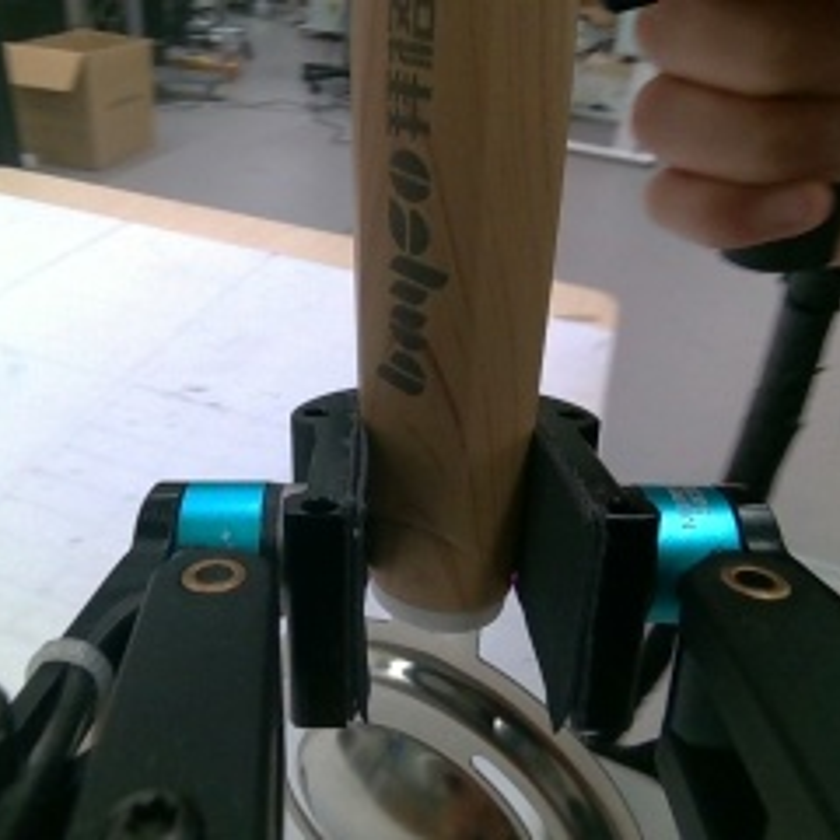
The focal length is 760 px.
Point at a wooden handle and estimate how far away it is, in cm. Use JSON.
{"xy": [460, 78], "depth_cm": 7.6}
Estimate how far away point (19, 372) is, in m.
0.407
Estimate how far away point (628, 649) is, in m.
0.079
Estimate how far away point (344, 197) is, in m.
2.499
